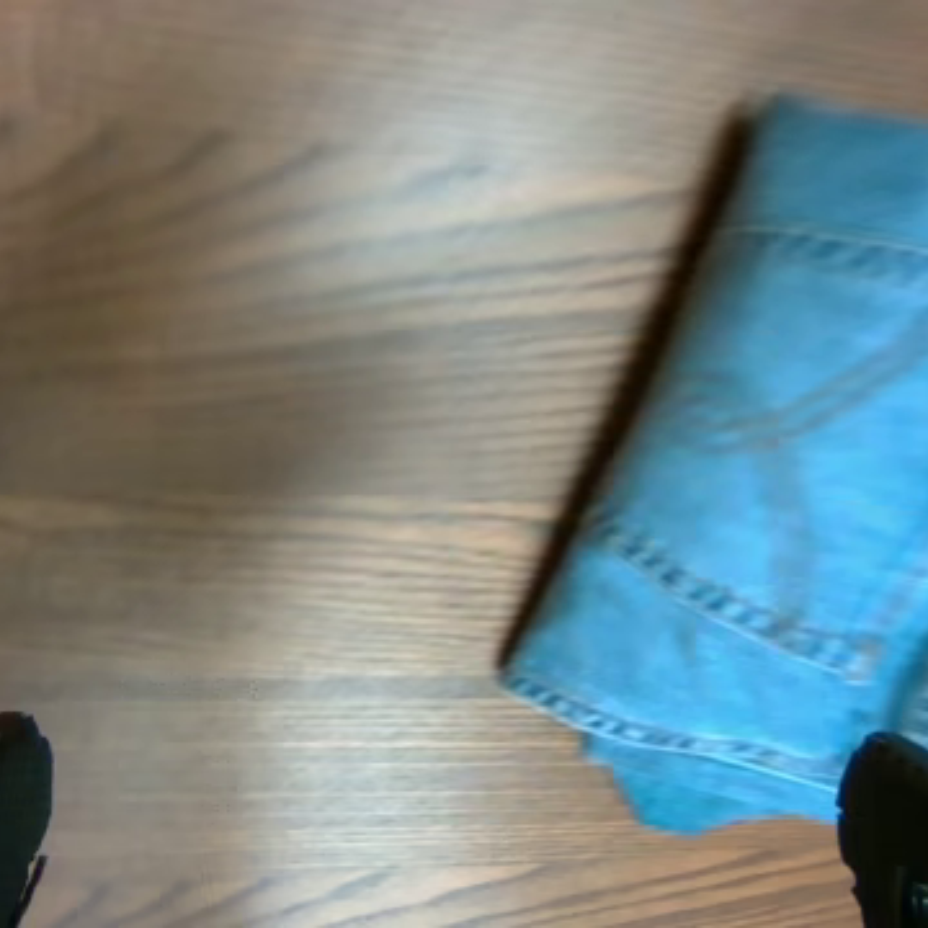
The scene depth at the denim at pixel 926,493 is 26.8 centimetres.
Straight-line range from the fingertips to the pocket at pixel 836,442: 21.3 centimetres.
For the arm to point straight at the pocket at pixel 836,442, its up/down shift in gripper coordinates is 3.7 centimetres down.
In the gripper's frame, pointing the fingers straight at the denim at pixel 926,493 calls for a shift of 15.3 centimetres to the right and 5.4 centimetres down.
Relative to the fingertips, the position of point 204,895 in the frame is lower.
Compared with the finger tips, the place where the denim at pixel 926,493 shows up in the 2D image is higher.
